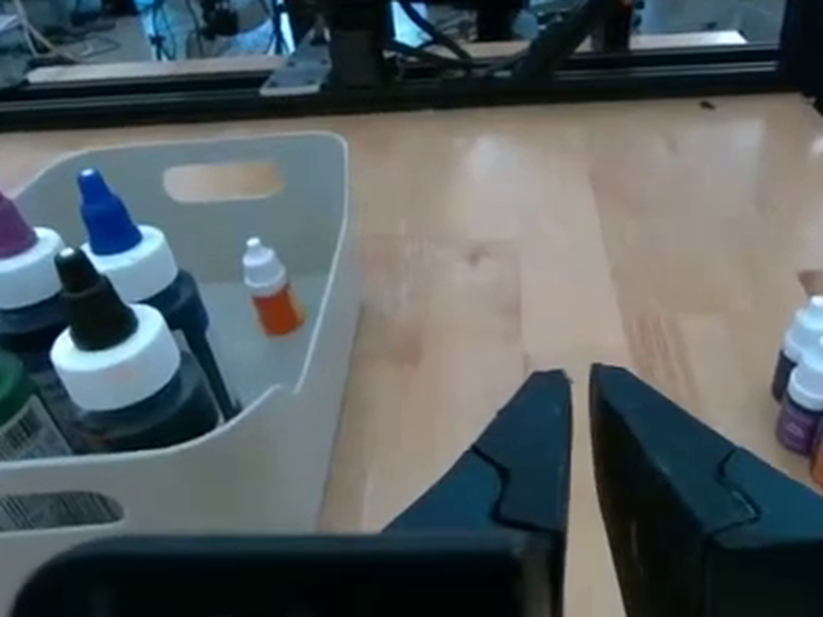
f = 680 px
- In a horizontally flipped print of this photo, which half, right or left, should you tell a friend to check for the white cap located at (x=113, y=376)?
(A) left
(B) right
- B
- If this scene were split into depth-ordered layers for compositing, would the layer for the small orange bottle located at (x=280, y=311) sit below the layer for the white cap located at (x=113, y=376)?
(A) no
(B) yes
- B
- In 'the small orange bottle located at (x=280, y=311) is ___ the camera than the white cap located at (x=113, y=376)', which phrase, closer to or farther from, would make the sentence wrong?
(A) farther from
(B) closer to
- B
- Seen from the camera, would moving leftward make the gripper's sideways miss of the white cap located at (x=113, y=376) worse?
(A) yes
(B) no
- B
